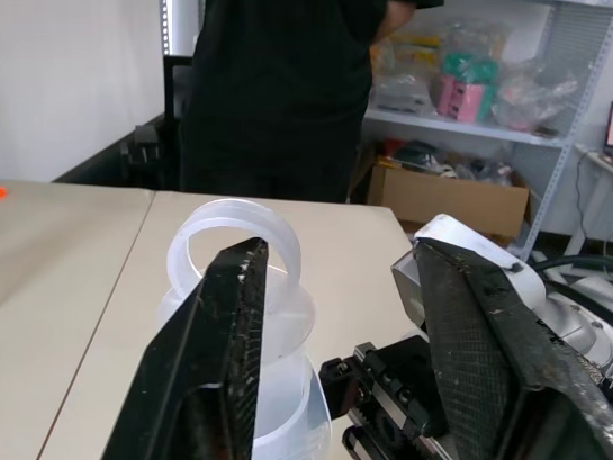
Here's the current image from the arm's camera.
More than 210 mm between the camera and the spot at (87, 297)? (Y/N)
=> Y
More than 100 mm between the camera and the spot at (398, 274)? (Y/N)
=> Y
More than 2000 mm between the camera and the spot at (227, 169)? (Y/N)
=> N
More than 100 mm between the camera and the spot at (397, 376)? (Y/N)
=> Y
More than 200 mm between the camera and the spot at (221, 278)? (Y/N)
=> N
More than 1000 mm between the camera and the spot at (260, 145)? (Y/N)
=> N
